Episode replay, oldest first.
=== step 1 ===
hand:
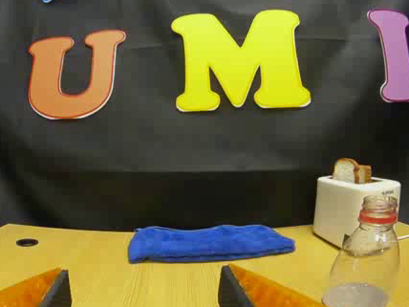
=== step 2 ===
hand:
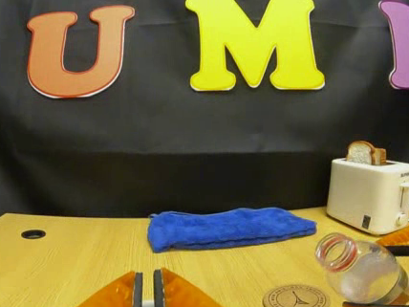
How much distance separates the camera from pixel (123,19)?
Roughly 66.3 centimetres from the viewpoint.
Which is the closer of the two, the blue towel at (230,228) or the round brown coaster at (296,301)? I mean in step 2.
The round brown coaster.
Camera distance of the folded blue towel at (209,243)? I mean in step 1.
Estimated at 59.3 centimetres.
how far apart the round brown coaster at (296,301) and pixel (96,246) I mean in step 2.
Straight line: 35.5 centimetres.
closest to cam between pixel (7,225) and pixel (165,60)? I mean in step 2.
That's pixel (7,225).
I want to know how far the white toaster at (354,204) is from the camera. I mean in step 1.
Its depth is about 55.6 centimetres.
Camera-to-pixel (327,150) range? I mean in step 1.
It's roughly 71.2 centimetres from the lens.
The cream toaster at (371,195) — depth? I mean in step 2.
Maybe 56.6 centimetres.
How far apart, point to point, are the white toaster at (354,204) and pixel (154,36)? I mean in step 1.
My estimate is 65.4 centimetres.
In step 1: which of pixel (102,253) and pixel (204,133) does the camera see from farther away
Pixel (204,133).
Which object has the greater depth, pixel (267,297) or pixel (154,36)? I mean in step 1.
Pixel (154,36) is the more distant one.
